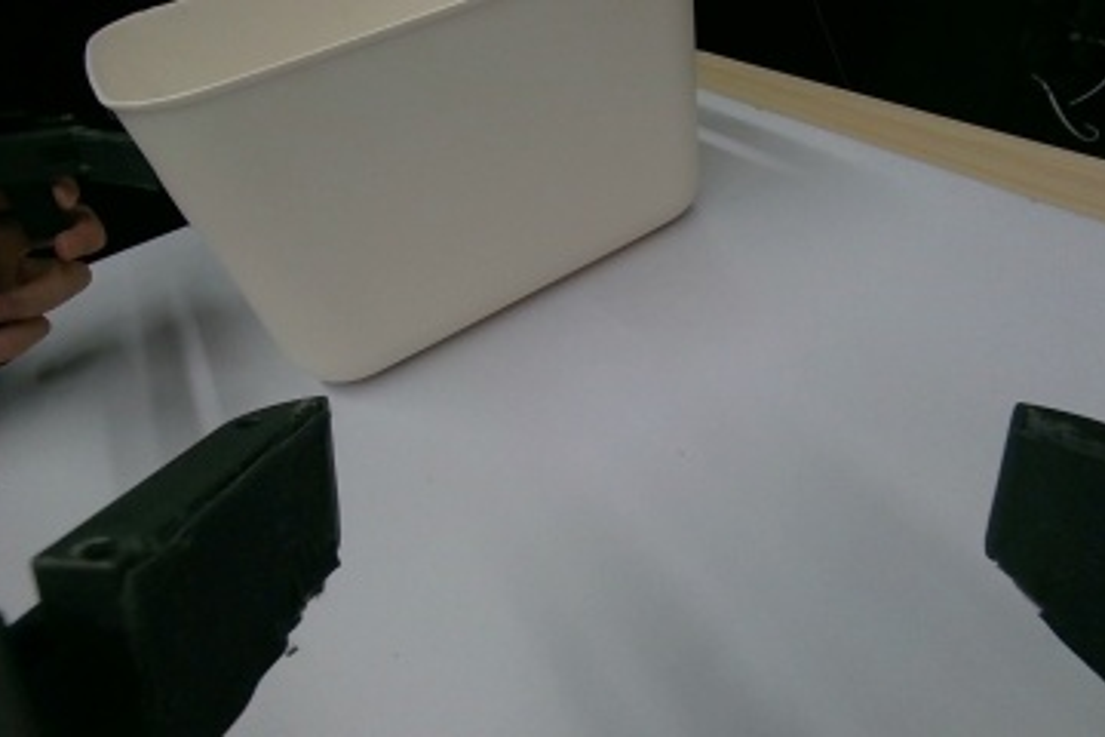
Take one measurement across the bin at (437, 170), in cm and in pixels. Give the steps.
Real size: about 24.5 cm
Opposite edges: (170, 191), (695, 191)
Size in pixels = 695 - 170 = 525 px
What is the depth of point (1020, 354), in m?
0.26
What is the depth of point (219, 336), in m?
0.38
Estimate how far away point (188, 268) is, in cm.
44.8
